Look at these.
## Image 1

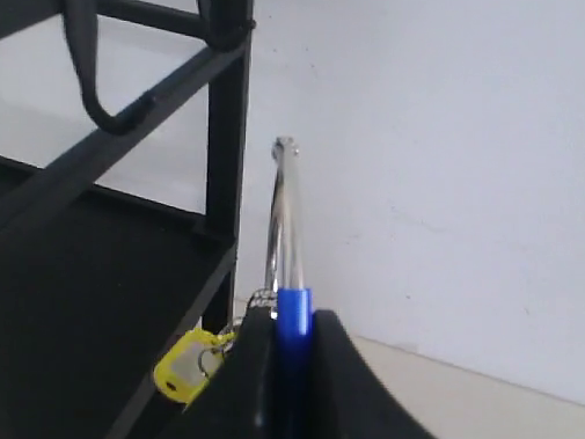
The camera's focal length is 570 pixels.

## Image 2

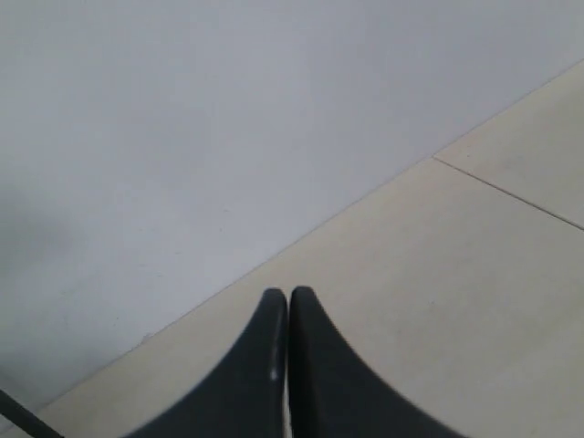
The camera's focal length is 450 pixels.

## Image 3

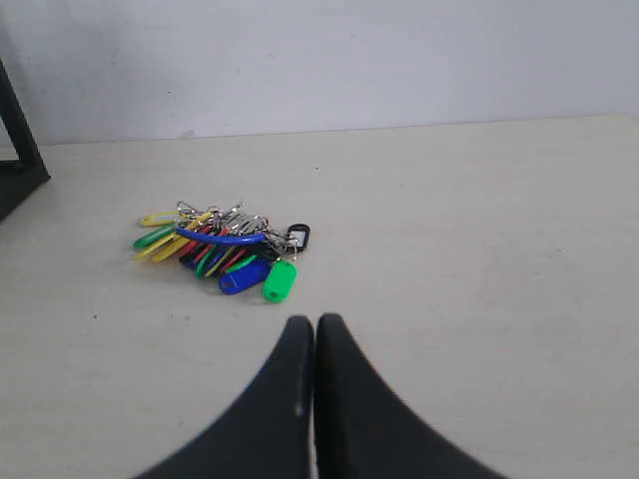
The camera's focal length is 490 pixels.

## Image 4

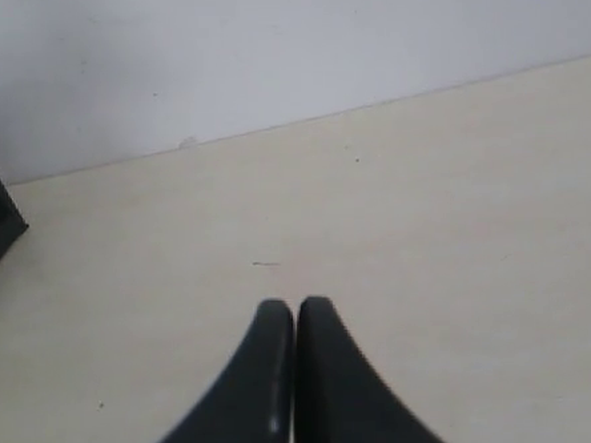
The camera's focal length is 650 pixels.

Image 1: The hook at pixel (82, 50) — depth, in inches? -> about 7.2 inches
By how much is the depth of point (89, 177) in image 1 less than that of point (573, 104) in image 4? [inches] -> 14.8 inches
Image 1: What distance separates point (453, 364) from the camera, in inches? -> about 22.3 inches
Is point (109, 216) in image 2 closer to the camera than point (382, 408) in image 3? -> no
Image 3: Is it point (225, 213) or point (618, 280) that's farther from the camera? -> point (225, 213)
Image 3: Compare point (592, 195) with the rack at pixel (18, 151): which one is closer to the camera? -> point (592, 195)
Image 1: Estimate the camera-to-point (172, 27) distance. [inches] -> about 12.2 inches
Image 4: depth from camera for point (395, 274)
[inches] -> about 17.6 inches
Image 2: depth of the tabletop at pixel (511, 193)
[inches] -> about 25.2 inches
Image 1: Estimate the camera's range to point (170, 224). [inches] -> about 15.5 inches
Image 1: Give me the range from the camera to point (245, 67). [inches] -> about 12.8 inches
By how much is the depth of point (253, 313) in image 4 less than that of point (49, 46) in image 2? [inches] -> 4.8 inches
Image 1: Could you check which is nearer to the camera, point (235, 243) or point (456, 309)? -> point (235, 243)
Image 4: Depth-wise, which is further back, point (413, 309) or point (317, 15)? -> point (317, 15)
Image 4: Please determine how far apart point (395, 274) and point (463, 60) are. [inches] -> about 11.6 inches
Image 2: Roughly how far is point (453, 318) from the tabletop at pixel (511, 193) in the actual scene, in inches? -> about 8.9 inches
